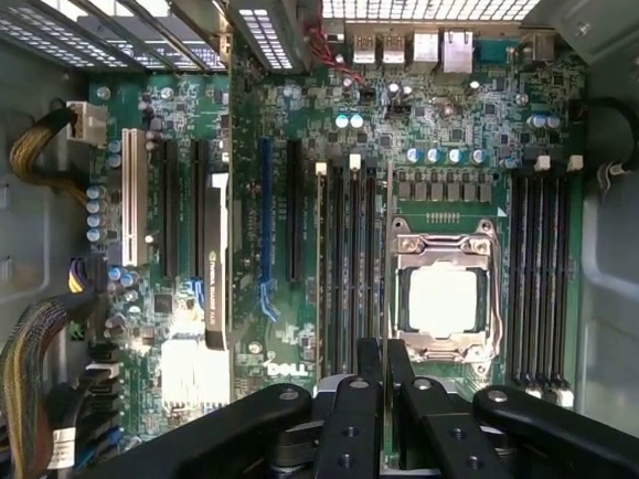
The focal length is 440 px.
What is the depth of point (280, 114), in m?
0.280
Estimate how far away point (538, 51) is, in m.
0.254
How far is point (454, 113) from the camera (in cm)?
27.7
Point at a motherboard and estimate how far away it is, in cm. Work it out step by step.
Position in the image: (280, 219)
Edge pixels: (105, 254), (581, 204)
Size in pixels = √((581 − 105)² + (254 − 204)²) = 479 px
Physical size ≈ 30.9 cm
Depth = focal length × physical size ÷ size in pixels = 440 × 30.9 ÷ 479 = 28.4 cm
